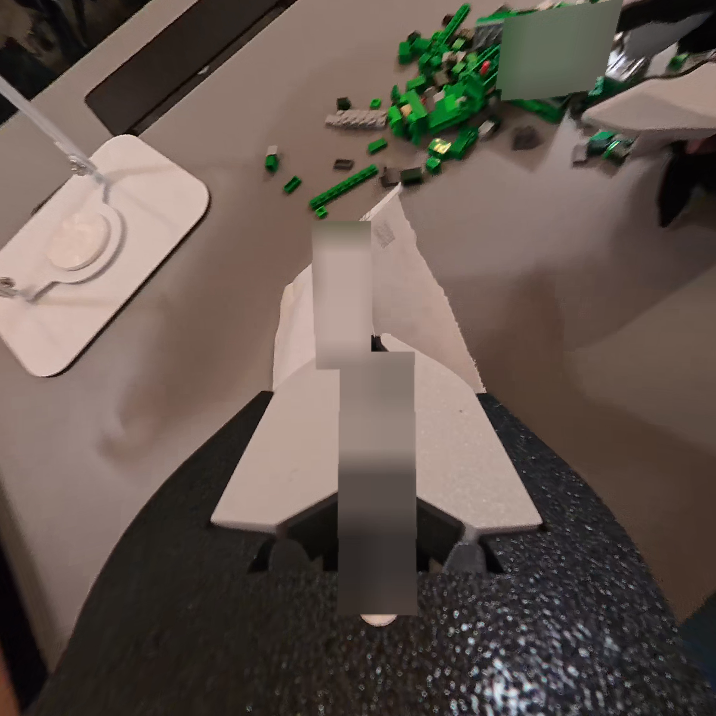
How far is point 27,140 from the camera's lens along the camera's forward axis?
1.388ft

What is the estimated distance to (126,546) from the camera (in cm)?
6.2

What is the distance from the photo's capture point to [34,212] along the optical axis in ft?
1.260

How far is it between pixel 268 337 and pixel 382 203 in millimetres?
144

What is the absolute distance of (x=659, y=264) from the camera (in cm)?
21.9

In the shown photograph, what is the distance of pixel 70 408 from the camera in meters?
0.304

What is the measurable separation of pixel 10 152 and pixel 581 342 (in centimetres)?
62.1

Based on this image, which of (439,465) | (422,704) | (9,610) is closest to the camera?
(422,704)

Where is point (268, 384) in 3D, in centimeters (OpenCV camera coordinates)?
(-6.6, 2.0, 26.6)

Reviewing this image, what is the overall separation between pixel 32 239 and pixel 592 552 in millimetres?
498

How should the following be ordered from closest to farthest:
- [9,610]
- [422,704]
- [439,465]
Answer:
1. [422,704]
2. [439,465]
3. [9,610]

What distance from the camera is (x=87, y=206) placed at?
357mm

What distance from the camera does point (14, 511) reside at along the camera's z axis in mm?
289

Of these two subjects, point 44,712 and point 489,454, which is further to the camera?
point 489,454

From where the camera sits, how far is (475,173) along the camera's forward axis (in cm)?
27.1

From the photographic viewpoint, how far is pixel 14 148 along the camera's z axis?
0.424 m

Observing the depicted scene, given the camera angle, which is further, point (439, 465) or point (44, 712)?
point (439, 465)

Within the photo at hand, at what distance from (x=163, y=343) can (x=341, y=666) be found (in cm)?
30.5

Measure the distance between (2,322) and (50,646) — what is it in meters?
0.278

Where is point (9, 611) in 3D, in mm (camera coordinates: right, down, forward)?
(-255, 187, 268)

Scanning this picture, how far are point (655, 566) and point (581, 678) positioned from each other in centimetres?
20.5

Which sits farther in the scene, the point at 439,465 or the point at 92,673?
the point at 439,465

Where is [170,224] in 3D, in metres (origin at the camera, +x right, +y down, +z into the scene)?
(-0.169, -0.123, 0.330)
